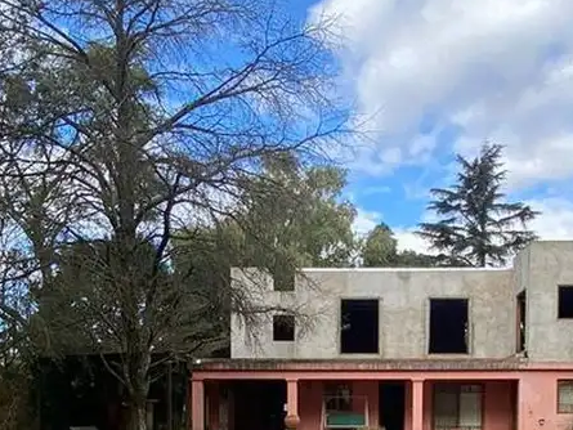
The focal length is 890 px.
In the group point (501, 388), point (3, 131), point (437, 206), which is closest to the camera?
point (3, 131)

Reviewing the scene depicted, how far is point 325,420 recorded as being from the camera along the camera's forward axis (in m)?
27.0

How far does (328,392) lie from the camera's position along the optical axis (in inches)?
1104

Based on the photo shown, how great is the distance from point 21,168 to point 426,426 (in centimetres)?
1514

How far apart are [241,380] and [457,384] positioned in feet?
21.6

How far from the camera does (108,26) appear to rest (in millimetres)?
18271

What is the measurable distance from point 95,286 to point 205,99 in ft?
14.5

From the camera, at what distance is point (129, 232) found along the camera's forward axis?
18.2 meters

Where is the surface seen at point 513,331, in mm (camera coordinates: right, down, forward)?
(7025, 3599, 27236)

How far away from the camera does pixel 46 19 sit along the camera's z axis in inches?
706

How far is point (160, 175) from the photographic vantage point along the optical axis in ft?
58.0

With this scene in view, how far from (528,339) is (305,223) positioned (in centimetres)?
900

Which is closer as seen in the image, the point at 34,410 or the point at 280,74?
the point at 280,74

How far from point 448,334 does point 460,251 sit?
19303mm

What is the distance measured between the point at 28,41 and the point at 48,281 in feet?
15.7

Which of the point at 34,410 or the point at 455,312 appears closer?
the point at 34,410

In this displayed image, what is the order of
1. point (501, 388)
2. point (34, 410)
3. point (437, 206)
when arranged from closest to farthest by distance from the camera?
point (34, 410) → point (501, 388) → point (437, 206)

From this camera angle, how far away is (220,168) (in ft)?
57.8

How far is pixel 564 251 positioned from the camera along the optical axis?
24900 mm

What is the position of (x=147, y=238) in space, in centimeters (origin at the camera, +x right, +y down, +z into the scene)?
(-292, 49, 1911)

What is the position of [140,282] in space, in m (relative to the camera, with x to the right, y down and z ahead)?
(-2.98, 1.38, 18.67)

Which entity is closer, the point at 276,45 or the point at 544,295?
the point at 276,45

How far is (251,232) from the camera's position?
724 inches
